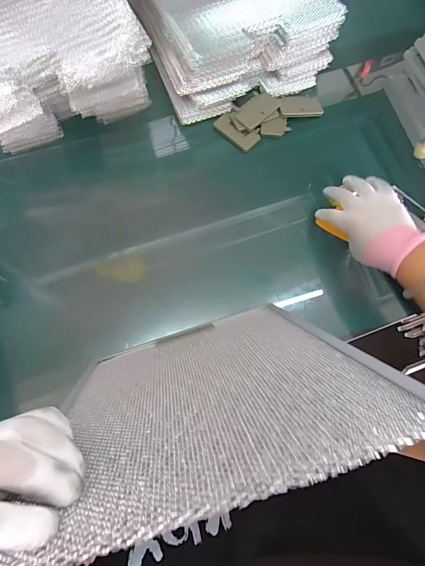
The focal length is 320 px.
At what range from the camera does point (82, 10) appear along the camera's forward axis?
414mm

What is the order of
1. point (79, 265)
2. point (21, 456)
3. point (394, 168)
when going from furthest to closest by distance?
point (79, 265) → point (394, 168) → point (21, 456)

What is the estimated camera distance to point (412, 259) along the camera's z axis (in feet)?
1.346

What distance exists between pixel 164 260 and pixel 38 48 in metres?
0.594

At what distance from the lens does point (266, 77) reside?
0.605 m

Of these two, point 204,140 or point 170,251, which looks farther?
point 170,251

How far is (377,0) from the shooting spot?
0.710 m

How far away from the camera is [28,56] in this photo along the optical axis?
0.426 m

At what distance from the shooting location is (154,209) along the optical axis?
0.823 m

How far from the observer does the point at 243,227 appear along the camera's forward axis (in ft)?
3.028

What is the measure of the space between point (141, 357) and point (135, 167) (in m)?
0.484

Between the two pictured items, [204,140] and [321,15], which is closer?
[321,15]

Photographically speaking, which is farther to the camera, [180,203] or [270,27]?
[180,203]

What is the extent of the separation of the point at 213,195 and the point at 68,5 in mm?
519

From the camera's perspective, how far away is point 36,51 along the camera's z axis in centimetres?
42.5

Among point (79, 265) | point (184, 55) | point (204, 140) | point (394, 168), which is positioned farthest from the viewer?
point (79, 265)

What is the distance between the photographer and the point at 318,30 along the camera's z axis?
54.3 centimetres

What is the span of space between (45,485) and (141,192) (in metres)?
0.689

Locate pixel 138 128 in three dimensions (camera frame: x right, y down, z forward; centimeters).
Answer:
(-15.8, -33.0, 68.0)

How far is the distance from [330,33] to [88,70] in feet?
1.382

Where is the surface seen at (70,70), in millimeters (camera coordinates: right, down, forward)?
(-185, -278, 416)

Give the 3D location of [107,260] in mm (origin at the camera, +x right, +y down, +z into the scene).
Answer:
(-305, -64, 924)

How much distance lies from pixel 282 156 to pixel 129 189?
0.401 m
